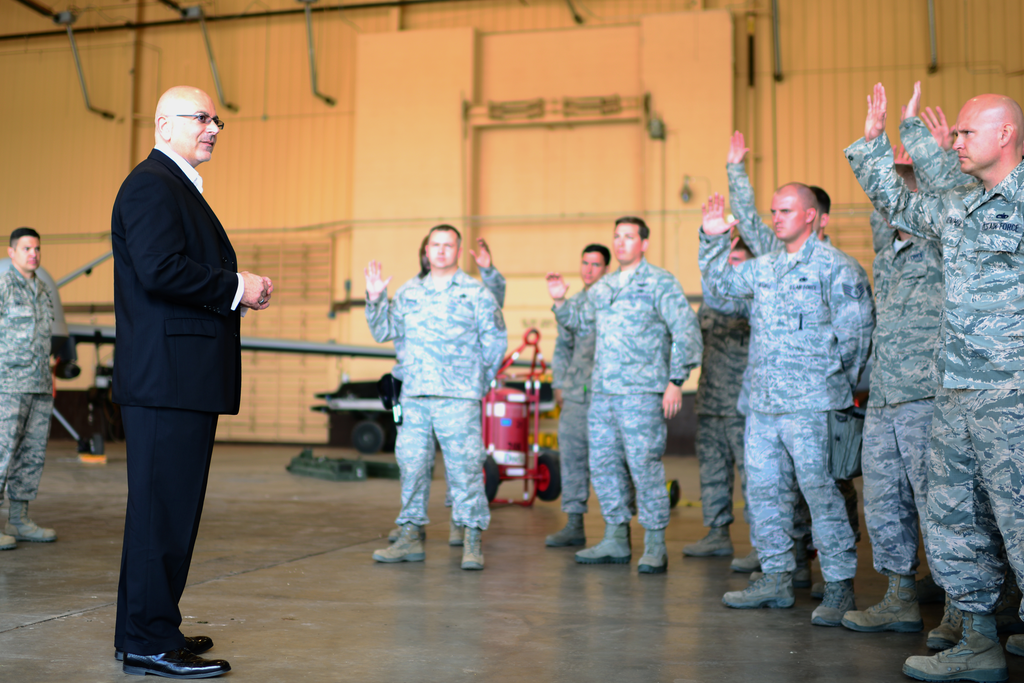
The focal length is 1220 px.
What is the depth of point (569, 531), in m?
7.508
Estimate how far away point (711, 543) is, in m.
7.021
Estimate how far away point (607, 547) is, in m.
6.595
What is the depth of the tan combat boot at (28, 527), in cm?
721.9
